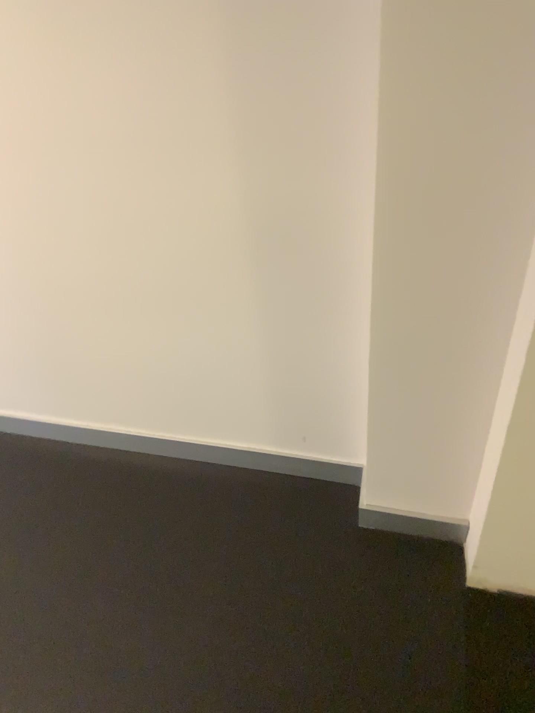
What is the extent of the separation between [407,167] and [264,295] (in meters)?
0.48

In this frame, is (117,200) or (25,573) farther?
(25,573)

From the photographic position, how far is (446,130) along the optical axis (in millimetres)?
864

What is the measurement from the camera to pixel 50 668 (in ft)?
4.33

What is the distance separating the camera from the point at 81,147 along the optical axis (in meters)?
1.18

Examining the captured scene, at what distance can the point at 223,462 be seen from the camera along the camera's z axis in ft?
5.61

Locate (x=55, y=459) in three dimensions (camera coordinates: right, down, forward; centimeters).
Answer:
(-64, 32, 179)

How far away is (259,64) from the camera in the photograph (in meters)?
0.98

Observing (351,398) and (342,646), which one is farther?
(351,398)

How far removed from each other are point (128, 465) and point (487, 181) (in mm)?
1275

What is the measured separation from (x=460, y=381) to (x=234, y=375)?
569 mm

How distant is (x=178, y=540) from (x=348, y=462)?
492 millimetres

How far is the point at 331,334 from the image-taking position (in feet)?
4.34

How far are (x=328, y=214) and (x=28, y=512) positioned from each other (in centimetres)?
118

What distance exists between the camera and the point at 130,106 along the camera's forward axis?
1.09 meters

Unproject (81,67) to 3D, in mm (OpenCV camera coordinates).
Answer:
(-340, -522, 1071)

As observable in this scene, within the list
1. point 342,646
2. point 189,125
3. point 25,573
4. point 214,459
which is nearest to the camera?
point 189,125

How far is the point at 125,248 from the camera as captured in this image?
1316mm

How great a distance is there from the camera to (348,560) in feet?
4.79

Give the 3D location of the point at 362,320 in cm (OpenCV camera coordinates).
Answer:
(20, -7, 128)

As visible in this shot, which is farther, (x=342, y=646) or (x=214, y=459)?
(x=214, y=459)

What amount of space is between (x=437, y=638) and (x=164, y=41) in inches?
51.6

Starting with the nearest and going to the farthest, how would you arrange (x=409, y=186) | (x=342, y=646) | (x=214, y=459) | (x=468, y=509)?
(x=409, y=186), (x=342, y=646), (x=468, y=509), (x=214, y=459)
